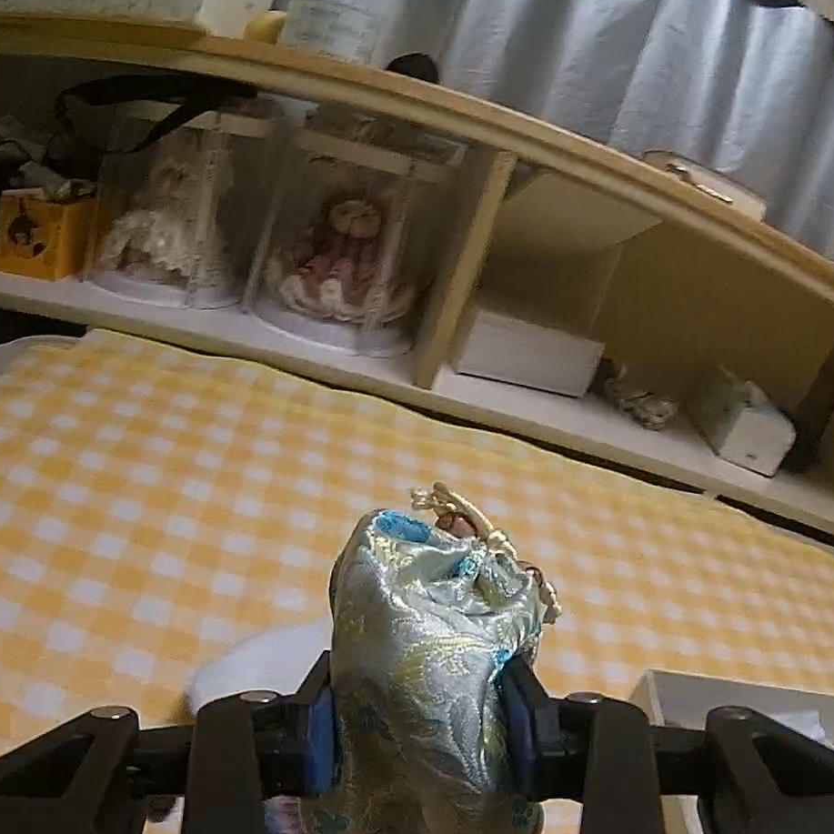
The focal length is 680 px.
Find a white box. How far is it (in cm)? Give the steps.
Position in the image: (497, 345)
Edge pixels: (516, 384), (536, 322)
Size in the image = √((536 − 516)² + (384 − 322)²) = 65 px
Actual size ≈ 7.4 cm
Depth = focal length × actual size / size in the image = 680 × 7.4 / 65 = 77.4 cm
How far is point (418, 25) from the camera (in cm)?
73.3
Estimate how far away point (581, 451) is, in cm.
71.6
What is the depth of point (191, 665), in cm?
34.2
